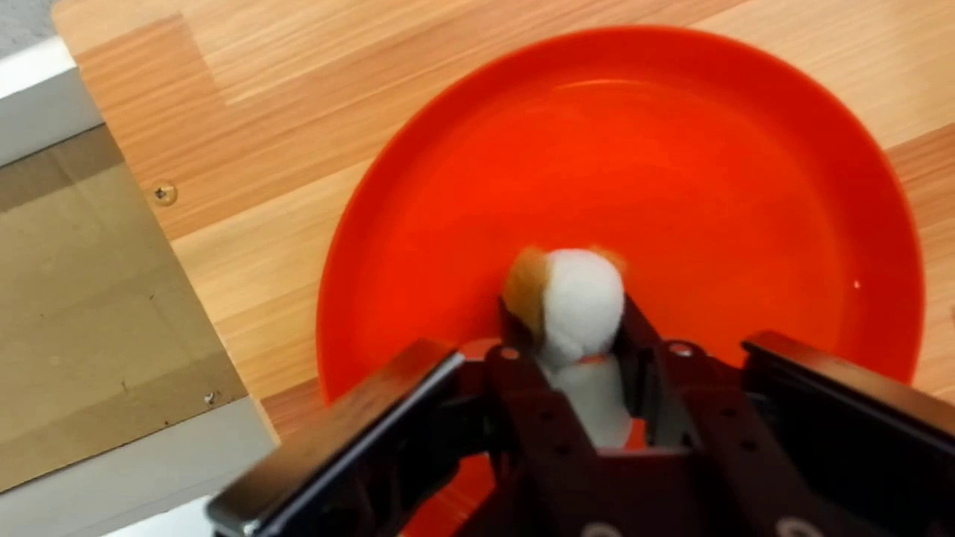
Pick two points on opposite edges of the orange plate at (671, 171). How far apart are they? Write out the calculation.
True size ≈ 16.8 cm
Edge pixels: (340, 219), (906, 199)
Size in pixels = √((906 − 340)² + (219 − 199)²) = 566 px
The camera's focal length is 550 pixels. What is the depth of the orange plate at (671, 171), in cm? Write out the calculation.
Distance = focal length × true size ÷ size in pixels = 550 × 16.8 ÷ 566 = 16.3 cm
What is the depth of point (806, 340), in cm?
18.0
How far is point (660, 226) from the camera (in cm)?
18.0
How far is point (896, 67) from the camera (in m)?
0.17
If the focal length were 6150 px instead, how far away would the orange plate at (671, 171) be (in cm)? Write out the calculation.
Distance = focal length × true size ÷ size in pixels = 6150 × 16.8 ÷ 566 = 182.5 cm
